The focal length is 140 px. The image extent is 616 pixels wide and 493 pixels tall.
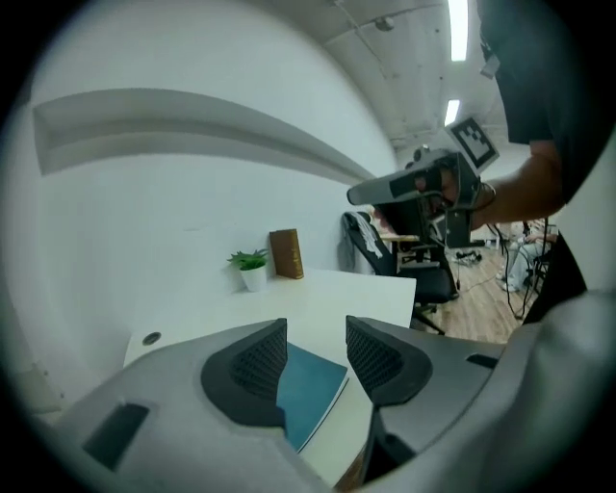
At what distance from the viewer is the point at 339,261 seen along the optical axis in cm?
124.7

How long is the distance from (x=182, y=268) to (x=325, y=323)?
509 mm

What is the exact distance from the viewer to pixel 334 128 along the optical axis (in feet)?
2.957

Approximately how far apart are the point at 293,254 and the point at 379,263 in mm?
814

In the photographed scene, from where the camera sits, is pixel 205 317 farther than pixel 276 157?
No

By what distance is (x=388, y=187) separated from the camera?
13.6cm

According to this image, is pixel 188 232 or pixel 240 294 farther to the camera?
pixel 240 294

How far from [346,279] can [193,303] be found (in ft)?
1.978

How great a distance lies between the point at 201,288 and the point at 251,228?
1.069 feet

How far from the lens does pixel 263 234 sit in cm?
67.9

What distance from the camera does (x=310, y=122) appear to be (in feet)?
2.255

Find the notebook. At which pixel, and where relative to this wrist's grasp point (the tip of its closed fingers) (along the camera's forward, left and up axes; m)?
(312, 379), offset (0.060, 0.007, -0.143)

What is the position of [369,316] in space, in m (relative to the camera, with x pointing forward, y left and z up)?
(0.336, -0.146, -0.177)

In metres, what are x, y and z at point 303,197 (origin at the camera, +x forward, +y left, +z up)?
(0.893, 0.051, 0.311)

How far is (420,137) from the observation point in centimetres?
289.0

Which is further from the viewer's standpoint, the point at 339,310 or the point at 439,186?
the point at 339,310

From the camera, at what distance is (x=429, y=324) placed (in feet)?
2.957

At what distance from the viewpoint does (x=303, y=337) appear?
0.979ft
